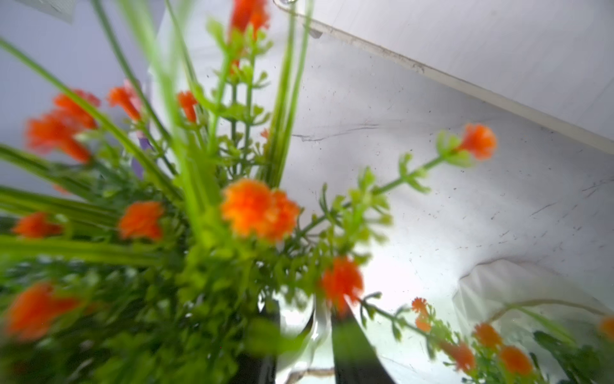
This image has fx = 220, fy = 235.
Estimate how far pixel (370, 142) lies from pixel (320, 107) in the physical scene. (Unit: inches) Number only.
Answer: 3.0
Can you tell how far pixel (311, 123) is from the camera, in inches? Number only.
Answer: 10.8
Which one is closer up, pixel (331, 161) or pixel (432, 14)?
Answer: pixel (432, 14)
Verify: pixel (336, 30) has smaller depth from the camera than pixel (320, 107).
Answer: yes
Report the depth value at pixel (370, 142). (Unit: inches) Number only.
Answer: 9.6
